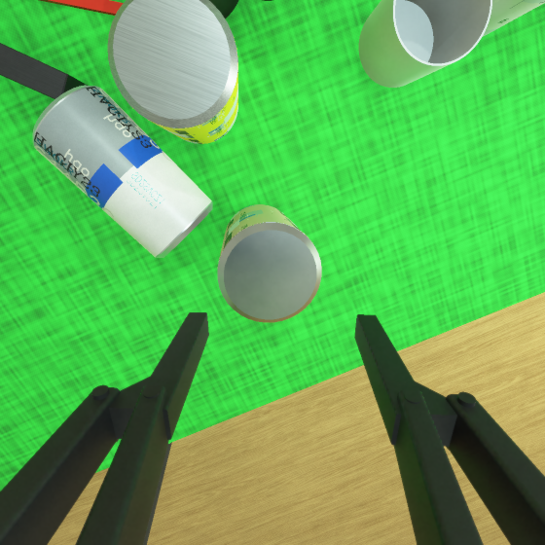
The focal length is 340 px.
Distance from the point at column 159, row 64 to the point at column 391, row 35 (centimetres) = 15.9
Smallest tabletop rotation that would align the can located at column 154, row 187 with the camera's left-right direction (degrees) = 47
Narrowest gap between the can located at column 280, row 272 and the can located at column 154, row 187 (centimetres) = 1.9
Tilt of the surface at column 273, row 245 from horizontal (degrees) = 0
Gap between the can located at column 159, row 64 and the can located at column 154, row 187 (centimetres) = 1.4
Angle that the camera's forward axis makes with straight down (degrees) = 17
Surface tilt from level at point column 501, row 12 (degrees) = 90
